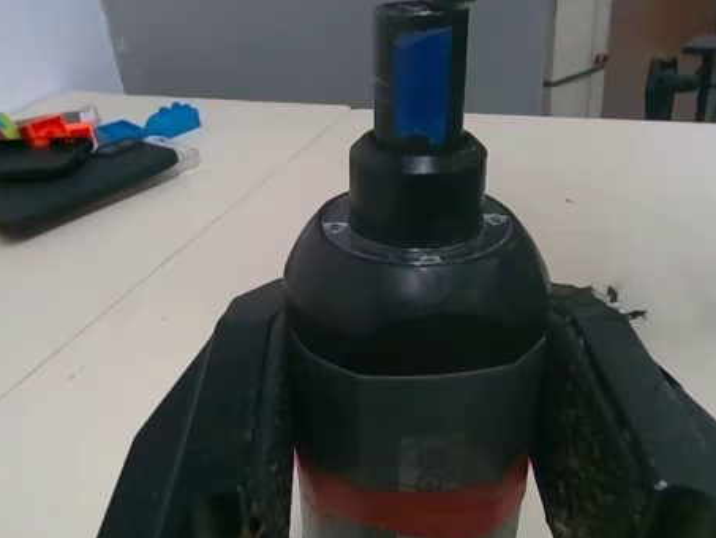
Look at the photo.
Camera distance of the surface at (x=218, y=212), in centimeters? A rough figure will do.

45

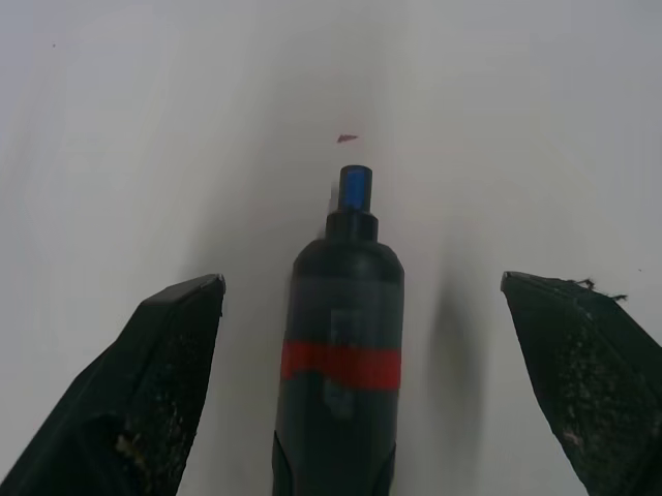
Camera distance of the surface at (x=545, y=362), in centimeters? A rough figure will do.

8

